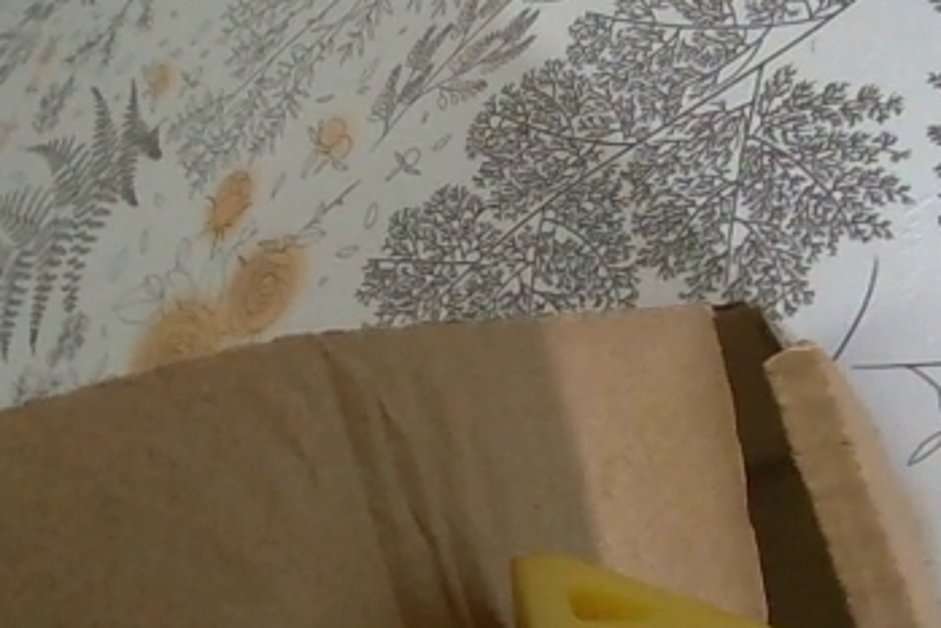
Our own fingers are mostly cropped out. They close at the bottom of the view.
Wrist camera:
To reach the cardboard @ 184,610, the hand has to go left.
